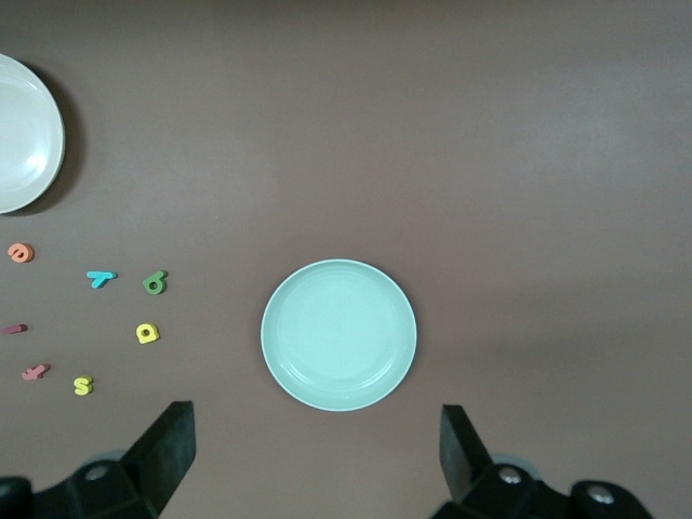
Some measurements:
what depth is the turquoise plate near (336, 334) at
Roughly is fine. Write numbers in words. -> Fifty-five centimetres
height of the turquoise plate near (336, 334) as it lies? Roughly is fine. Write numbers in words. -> Two centimetres
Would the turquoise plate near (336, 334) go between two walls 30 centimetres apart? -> Yes
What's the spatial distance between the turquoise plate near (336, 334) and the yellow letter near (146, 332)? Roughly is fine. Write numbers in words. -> Twenty-six centimetres
